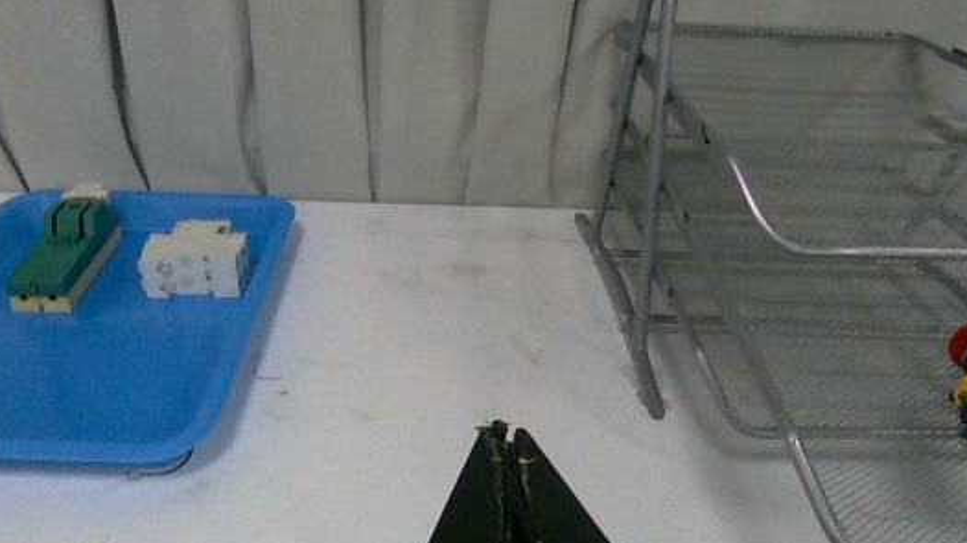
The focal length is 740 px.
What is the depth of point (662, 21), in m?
0.457
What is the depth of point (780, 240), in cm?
36.8
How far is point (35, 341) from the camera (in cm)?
54.9
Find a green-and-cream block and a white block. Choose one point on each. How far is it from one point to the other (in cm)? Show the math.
Green-and-cream block: at (63, 247), depth ~ 60.2 cm
White block: at (194, 258), depth ~ 58.4 cm
Difference across the image ~ 11.5 cm
Depth difference = 60.2 - 58.4 = 1.8 cm
Distance = sqrt(difference across the image**2 + depth difference**2) = sqrt(11.5**2 + 1.8**2) = 11.6 cm
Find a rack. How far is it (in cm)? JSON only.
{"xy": [704, 150], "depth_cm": 42.9}
